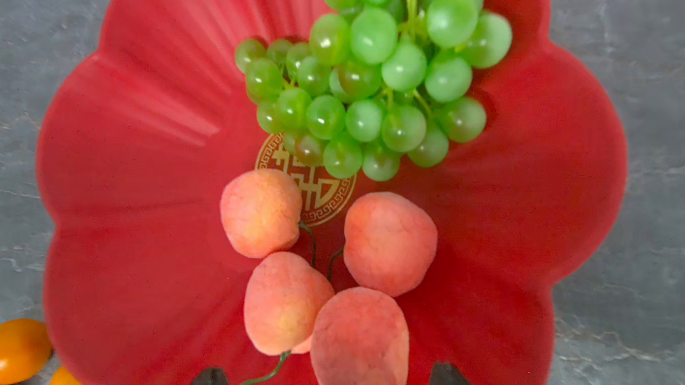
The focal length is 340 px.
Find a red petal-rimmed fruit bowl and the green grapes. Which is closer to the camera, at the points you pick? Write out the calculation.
Red petal-rimmed fruit bowl: at (145, 200), depth ≈ 19.0 cm
Green grapes: at (381, 58), depth ≈ 13.2 cm
Compare the depths: 13.2 < 19.0
Closer: green grapes
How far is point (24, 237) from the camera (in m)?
0.23
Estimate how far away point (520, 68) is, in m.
0.14
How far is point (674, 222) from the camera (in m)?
0.16
